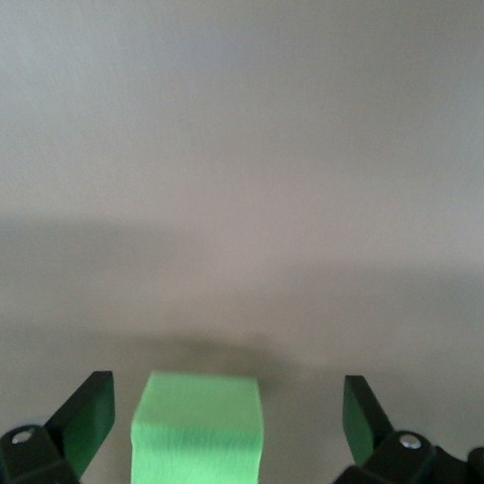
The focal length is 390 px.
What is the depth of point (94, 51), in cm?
19.2
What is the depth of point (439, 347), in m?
0.230
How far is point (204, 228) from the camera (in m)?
0.211
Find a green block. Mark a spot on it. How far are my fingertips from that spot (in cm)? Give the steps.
Where the fingertips would meet: at (229, 394), depth ≈ 16.4 cm
Green block: at (198, 425), depth ≈ 15.5 cm
Ahead = object depth − fingertip depth = 15.5 − 16.4 = -0.9 cm
Right of the fingertips ≈ -1.2 cm
Down from the fingertips ≈ 0.9 cm
Distance = √(ahead² + right² + down²) = √((-0.9)² + (-1.2)² + 0.9²) = 1.7 cm
